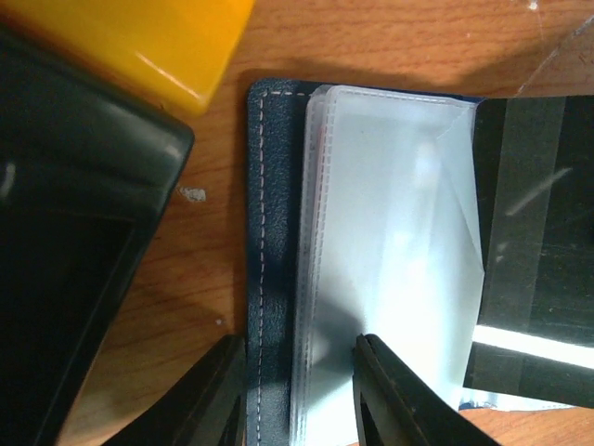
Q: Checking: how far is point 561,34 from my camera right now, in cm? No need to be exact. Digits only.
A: 11
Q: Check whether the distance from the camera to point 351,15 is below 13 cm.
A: Yes.
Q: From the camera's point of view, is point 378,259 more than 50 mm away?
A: Yes.
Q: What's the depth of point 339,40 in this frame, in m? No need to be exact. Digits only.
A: 0.09
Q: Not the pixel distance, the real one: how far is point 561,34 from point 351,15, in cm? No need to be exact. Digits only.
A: 7
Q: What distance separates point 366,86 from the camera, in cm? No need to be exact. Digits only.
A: 9
